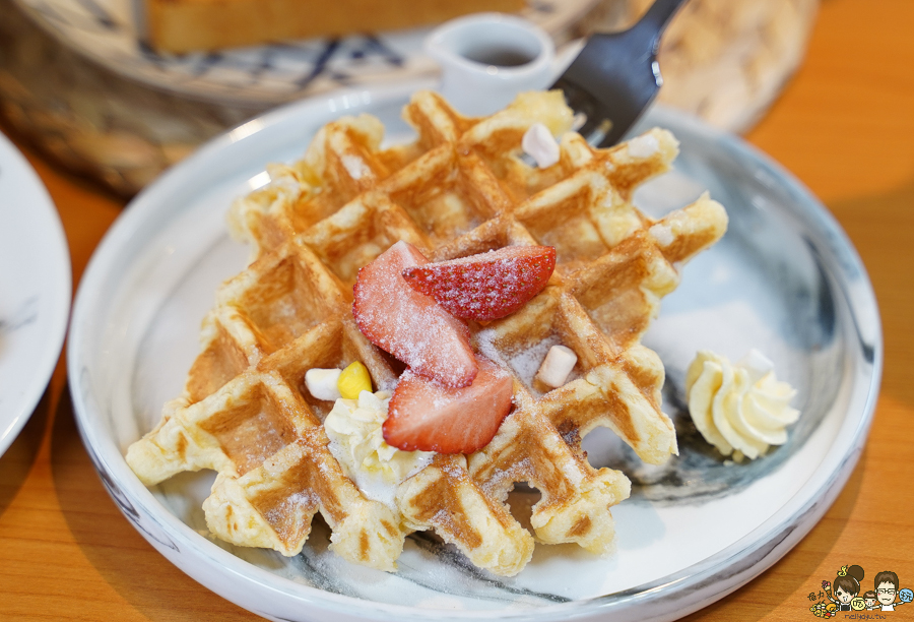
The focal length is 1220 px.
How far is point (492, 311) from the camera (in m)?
0.309
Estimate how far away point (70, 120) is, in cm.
42.2
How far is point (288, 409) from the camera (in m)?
0.306
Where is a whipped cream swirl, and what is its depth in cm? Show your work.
Position in the image: (370, 446)
Edge pixels: (340, 398), (394, 506)
Apparent size = sqrt((394 - 340)^2 + (506 - 398)^2) = 121 px
True size ≈ 2.9 cm
Distance = focal length * true size / apparent size = 1220 * 2.9 / 121 = 29.2 cm
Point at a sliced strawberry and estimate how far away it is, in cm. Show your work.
Position in the image: (486, 281)
Edge pixels: (417, 291), (553, 268)
Apparent size = sqrt((553 - 417)^2 + (291 - 268)^2) = 138 px
True size ≈ 3.5 cm
Distance = focal length * true size / apparent size = 1220 * 3.5 / 138 = 30.9 cm
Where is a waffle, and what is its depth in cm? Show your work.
Position in the image: (322, 331)
Edge pixels: (143, 482), (704, 197)
Apparent size = sqrt((704 - 143)^2 + (482 - 197)^2) = 629 px
True size ≈ 16.5 cm
Distance = focal length * true size / apparent size = 1220 * 16.5 / 629 = 32.0 cm
